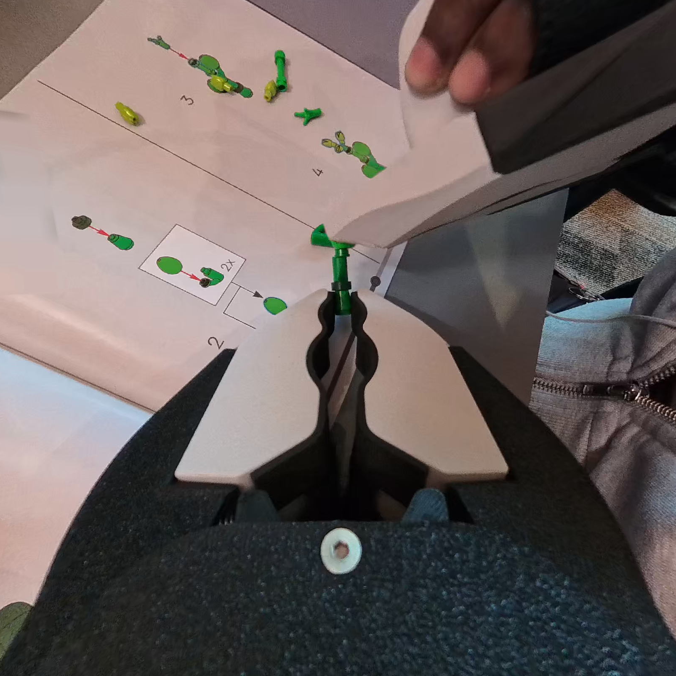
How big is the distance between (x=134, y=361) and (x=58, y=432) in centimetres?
3.2

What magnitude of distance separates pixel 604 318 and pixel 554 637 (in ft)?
0.780

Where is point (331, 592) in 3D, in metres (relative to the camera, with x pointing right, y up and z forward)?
(-0.001, -0.034, 0.048)

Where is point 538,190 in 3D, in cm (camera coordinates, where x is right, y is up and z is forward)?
(6.6, 4.9, 10.8)

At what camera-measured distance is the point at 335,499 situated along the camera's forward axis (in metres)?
0.139

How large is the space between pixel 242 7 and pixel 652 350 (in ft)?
0.885

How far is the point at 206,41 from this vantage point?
0.510ft

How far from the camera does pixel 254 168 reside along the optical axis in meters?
0.151

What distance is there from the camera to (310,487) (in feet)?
0.257

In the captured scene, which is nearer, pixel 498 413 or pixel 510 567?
pixel 510 567

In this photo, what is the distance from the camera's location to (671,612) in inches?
4.90

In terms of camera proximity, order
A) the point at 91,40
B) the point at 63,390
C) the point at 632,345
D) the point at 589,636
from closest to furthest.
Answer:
the point at 589,636
the point at 63,390
the point at 91,40
the point at 632,345

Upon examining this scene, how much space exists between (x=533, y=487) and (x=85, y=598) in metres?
0.073

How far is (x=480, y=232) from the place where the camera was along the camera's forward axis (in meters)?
0.173

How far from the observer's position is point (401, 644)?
0.044 meters

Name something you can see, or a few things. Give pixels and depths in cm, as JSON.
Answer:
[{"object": "lime bud", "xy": [128, 113], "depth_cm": 13.8}, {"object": "grey zipped jacket", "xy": [658, 392], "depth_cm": 16.4}, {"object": "green bar", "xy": [280, 69], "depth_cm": 15.7}, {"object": "white instruction sheet", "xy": [199, 156], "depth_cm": 14.7}]

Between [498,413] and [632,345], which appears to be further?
[632,345]

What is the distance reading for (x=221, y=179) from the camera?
0.484 feet
